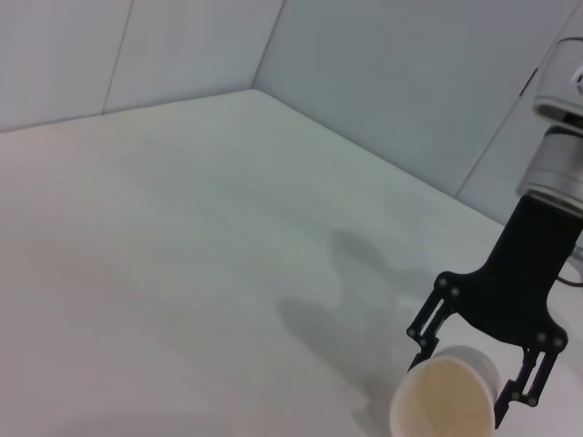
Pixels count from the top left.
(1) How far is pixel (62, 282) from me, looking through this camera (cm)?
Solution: about 38.9 centimetres
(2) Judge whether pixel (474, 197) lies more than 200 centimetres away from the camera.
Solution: no
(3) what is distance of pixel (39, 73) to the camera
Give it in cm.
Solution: about 53.2 centimetres
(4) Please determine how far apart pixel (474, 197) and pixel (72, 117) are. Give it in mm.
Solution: about 638 millimetres
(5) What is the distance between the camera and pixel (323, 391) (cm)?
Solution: about 40.6 centimetres
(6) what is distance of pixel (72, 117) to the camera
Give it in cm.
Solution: about 60.4 centimetres
